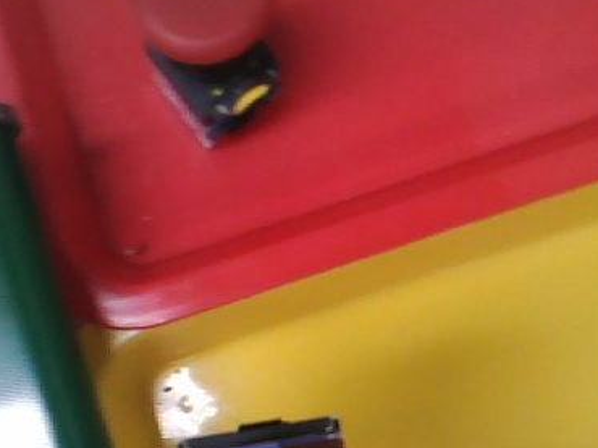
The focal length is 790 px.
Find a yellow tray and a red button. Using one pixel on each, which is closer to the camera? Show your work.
Yellow tray: at (555, 361), depth ~ 27.5 cm
Red button: at (202, 8), depth ~ 20.7 cm
Depths: 20.7 < 27.5
Closer: red button
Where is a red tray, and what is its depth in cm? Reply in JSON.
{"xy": [461, 89], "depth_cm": 28.3}
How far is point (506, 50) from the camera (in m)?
0.284
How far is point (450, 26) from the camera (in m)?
0.285
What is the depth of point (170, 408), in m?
0.269
